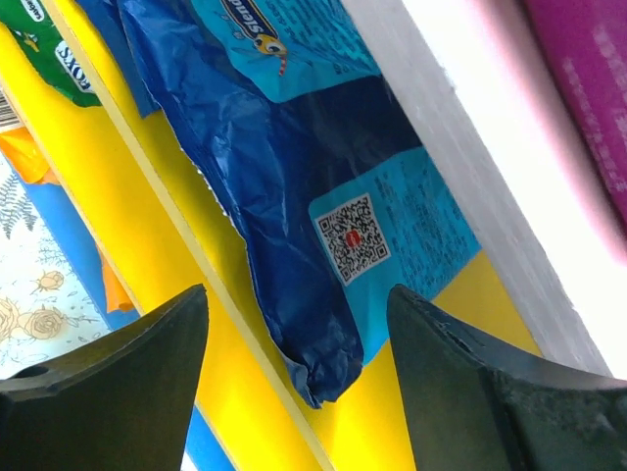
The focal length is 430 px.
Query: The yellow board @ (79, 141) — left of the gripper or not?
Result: yes
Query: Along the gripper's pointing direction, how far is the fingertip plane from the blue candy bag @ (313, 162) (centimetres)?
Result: 4.2 cm
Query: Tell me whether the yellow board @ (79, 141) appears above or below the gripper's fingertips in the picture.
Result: above
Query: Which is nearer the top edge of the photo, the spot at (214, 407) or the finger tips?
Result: the finger tips
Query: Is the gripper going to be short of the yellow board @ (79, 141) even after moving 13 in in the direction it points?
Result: no
